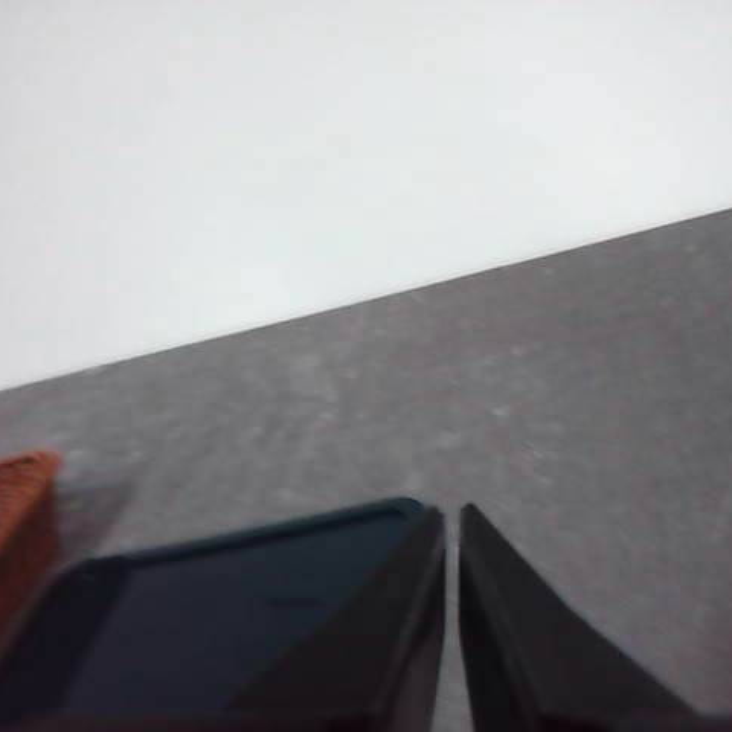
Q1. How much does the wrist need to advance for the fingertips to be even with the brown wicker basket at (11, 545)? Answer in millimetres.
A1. 273 millimetres

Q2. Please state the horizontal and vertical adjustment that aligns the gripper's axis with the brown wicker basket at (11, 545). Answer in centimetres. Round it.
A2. left by 29 centimetres / down by 20 centimetres

